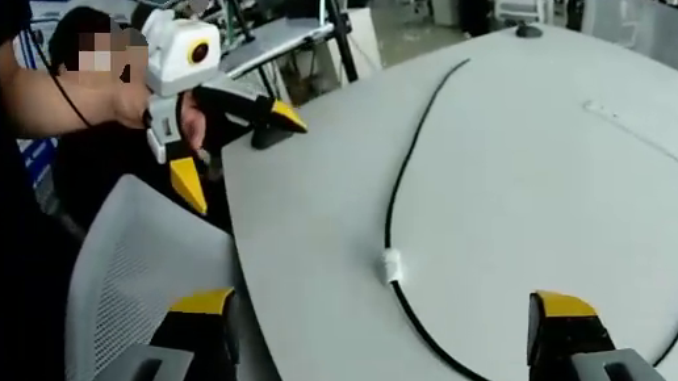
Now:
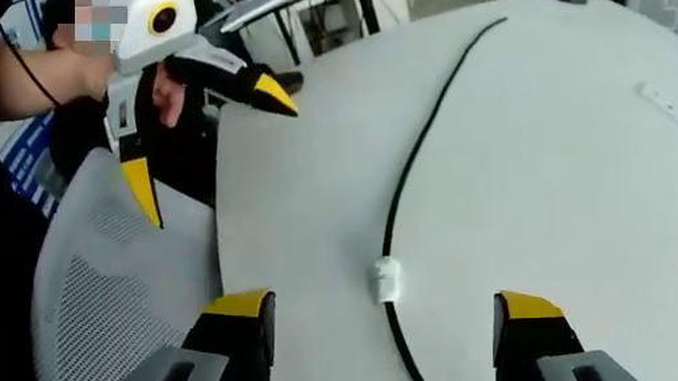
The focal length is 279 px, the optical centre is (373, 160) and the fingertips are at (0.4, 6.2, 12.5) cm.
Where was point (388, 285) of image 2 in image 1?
[393, 269]
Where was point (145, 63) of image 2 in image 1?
[181, 89]
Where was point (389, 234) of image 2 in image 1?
[388, 231]
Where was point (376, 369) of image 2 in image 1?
[388, 334]
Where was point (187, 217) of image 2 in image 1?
[207, 239]
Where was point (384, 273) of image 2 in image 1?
[388, 260]
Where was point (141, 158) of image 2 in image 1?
[188, 158]
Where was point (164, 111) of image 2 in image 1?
[189, 134]
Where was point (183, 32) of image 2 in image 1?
[212, 64]
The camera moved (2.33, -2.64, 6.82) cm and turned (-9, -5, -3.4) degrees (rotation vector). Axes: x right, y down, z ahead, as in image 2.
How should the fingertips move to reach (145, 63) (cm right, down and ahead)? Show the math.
In image 1: (181, 89)
Lens distortion: too large to triangulate
Depth ~ 15.4 cm
Right of the camera ~ -17.9 cm
Down from the camera ~ -7.7 cm
Offset = (right, down, depth) - fingertips = (-17.9, -7.7, 15.4) - (0.4, 6.2, 12.5) = (-18.3, -13.9, 2.9) cm
Is that point where the fingertips would close? no
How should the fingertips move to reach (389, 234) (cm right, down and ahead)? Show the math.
In image 1: (388, 231)
Lens distortion: small
Corrected for the turn = (388, 231) rotated by (9, 5, 3.4) degrees = (409, 188)
Disparity in y = 188 - 234 = -46 px
Pixels from centre = 188 - 160 = 28 px
Depth = (focal length * move down - pixels from centre * move ahead) / disparity = (279 * (-2.64) - 28 * 6.82) / (-46) = (-736.56 - 190.96) / (-46) = -927.52 / (-46) = 20.2 cm
Right of the camera = (x - centre x) * depth / focal length = (389 - 373) * 20.2 / 279 = 1.2 cm
Down from the camera = (y - centre y) * depth / focal length = (234 - 160) * 20.2 / 279 = 5.4 cm
Offset = (right, down, depth) - fingertips = (1.2, 5.4, 20.2) - (0.4, 6.2, 12.5) = (0.8, -0.8, 7.7) cm
Is that point where the fingertips would close? no
